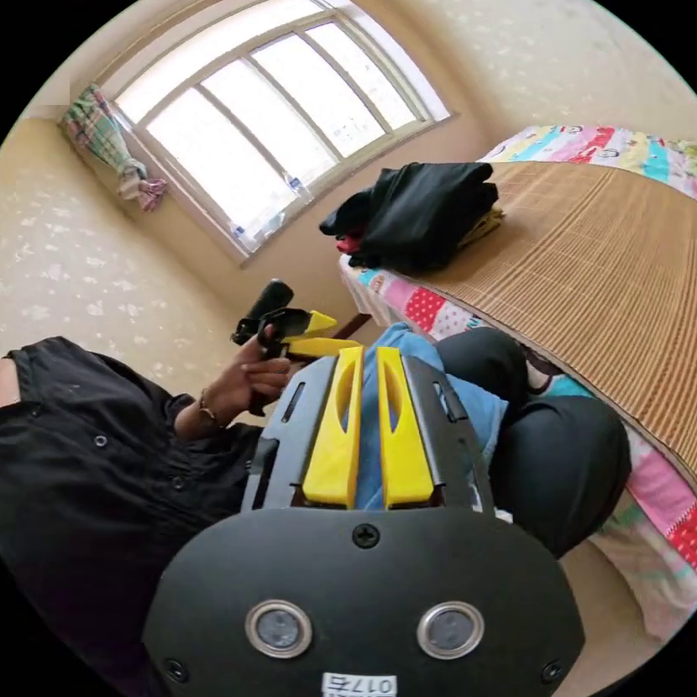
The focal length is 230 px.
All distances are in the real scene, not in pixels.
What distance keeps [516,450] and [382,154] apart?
75.24 inches

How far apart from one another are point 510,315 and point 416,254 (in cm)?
29.2

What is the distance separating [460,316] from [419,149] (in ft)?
5.69

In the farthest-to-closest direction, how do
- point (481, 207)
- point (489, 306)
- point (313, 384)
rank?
point (481, 207) > point (489, 306) > point (313, 384)

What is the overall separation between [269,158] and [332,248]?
2.755ft

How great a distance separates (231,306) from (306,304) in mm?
561

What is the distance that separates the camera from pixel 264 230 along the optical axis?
152.7 centimetres

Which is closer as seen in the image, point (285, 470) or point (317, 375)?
point (285, 470)

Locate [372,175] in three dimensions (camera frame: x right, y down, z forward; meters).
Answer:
(0.152, -1.243, 1.415)

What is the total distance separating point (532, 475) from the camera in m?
0.14

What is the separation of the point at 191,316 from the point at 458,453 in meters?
1.40

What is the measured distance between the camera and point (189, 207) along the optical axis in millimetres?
1224

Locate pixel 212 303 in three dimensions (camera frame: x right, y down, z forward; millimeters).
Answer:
(-907, -299, 1401)

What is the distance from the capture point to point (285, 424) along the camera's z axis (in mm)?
79

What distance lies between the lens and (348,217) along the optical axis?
27.88 inches

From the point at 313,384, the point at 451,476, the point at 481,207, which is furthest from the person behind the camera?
the point at 481,207

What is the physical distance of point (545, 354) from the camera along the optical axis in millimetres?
270

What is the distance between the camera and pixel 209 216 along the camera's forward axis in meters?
1.33

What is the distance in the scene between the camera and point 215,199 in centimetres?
135.6

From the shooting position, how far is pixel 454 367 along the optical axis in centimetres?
25.5

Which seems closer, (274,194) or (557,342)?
(557,342)

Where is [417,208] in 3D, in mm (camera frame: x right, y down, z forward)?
(170, -355, 517)

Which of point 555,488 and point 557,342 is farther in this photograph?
point 557,342
